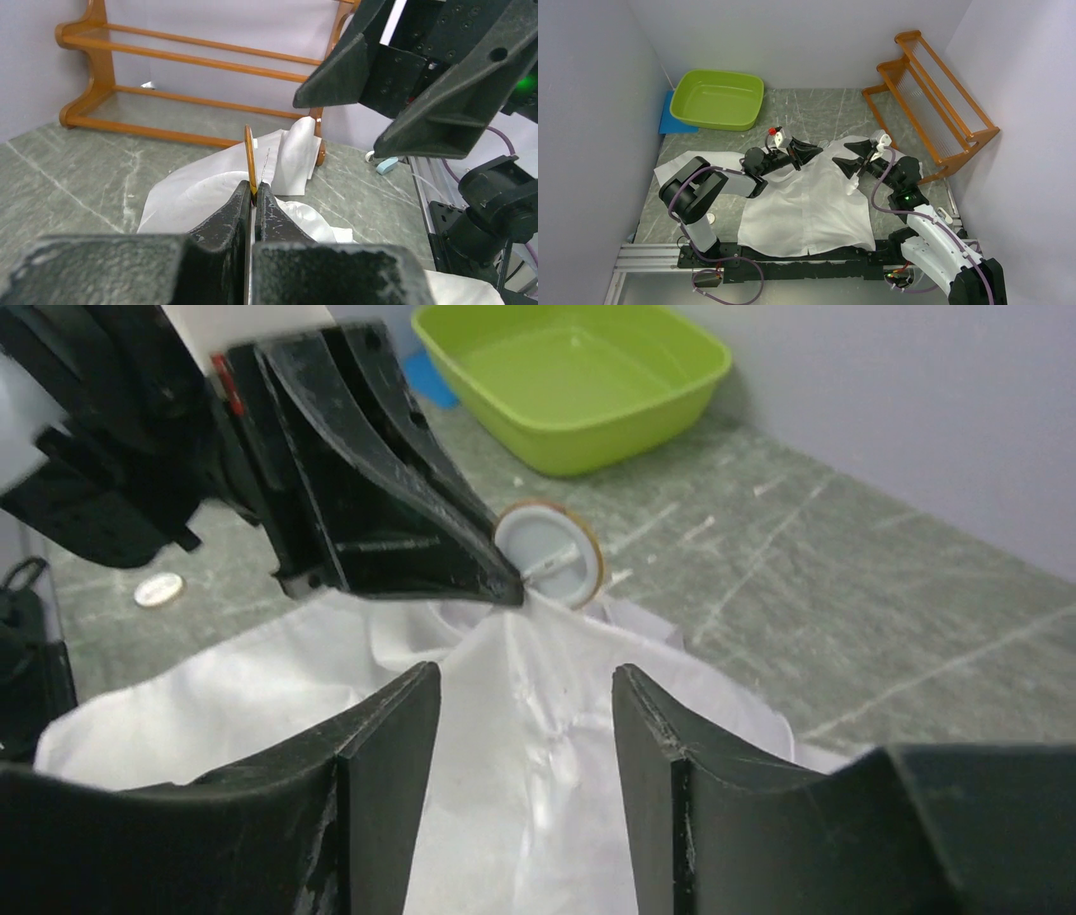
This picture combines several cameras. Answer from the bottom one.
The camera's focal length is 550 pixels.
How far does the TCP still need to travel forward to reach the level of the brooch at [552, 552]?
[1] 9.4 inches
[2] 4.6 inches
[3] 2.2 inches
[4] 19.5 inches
[3]
